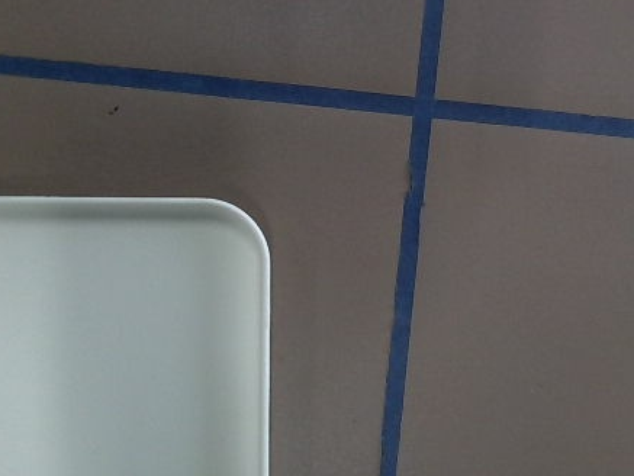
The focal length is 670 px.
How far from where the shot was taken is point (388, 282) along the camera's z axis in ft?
1.154

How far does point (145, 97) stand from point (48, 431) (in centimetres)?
17.9

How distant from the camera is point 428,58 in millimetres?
346

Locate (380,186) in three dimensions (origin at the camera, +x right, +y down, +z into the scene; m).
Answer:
(0.034, -0.027, 0.350)

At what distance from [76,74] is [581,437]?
32.6 cm

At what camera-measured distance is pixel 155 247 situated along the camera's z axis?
13.75 inches

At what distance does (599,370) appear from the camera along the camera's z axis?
354mm

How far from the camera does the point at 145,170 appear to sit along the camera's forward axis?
1.148 ft

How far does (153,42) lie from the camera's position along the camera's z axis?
347 millimetres

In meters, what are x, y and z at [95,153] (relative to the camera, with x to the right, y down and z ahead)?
(-0.113, -0.043, 0.350)

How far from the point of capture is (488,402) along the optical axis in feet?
1.165

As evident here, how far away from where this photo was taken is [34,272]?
0.351 m

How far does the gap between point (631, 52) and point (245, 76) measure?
0.204 metres

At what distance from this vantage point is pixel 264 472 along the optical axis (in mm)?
355

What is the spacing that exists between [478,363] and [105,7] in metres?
0.267

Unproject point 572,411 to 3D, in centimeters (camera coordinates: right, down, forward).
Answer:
(13.8, 9.4, 35.5)

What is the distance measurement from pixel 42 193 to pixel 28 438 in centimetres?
12.6

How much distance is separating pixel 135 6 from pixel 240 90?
2.64 inches
